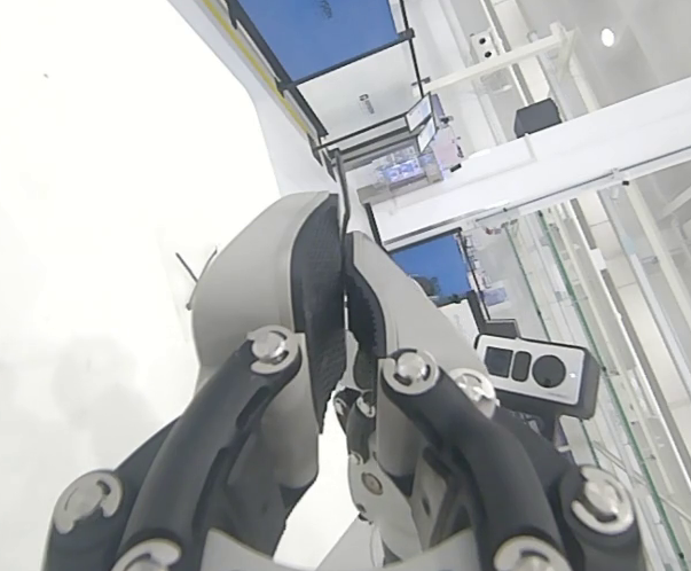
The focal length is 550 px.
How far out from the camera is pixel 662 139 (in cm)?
284.9

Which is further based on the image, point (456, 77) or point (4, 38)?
point (456, 77)

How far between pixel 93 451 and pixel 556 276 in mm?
5126

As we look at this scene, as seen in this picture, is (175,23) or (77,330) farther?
(175,23)

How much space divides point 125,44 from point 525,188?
330.6 cm

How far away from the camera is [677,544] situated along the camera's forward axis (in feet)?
15.269

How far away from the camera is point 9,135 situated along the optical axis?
268 millimetres

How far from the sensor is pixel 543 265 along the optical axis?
4.945 metres

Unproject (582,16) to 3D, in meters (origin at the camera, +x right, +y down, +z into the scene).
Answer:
(2.125, -2.403, 4.433)

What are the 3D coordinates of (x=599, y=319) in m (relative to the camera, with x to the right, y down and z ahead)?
(2.345, 0.295, 4.869)

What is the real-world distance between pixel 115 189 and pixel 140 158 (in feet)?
0.182

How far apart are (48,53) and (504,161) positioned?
347.5 cm

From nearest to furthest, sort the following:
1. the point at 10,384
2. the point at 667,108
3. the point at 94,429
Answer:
the point at 10,384, the point at 94,429, the point at 667,108

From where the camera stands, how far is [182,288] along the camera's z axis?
1.336ft

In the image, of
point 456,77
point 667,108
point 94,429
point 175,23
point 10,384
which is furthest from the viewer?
point 456,77

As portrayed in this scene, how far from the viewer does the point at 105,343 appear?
0.301 meters

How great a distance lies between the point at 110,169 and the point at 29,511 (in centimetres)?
21.7

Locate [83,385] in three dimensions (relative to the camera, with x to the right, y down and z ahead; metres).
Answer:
(-0.137, 0.052, 0.276)

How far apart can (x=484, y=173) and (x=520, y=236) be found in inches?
63.21

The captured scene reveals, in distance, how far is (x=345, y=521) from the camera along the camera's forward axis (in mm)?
590

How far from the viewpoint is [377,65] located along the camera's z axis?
3875mm

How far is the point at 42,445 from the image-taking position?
24.1 centimetres

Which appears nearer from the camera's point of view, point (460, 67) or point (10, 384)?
point (10, 384)
